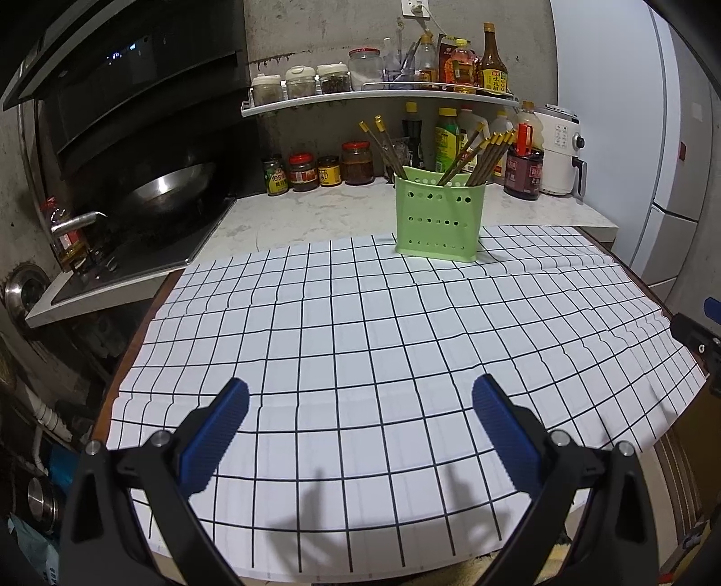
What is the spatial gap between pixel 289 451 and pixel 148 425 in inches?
7.18

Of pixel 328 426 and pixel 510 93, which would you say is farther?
pixel 510 93

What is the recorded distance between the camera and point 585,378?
23.9 cm

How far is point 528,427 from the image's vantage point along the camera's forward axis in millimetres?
69

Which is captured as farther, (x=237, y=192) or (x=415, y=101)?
(x=237, y=192)

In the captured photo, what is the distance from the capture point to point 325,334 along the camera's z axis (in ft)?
1.095

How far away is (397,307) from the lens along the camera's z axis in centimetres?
36.3

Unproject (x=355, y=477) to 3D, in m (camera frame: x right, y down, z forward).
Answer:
(-0.004, 0.147, 0.203)

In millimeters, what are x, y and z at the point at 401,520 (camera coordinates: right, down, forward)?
(33, 173, 170)

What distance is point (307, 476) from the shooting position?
0.672 feet

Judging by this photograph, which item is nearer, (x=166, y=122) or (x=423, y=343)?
(x=423, y=343)

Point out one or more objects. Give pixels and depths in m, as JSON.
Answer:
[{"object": "marble counter", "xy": [316, 217], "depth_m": 0.624}, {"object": "stove", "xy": [154, 254], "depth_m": 0.569}, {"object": "green perforated utensil holder", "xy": [436, 214], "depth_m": 0.400}, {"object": "white grid cloth", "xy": [361, 343], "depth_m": 0.320}]

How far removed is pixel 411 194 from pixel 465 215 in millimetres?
89

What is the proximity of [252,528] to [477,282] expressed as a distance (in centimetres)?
41.3

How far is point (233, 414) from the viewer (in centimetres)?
9.0

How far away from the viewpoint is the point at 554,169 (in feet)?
2.120

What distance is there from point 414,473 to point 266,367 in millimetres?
195

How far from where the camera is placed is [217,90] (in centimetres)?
55.5
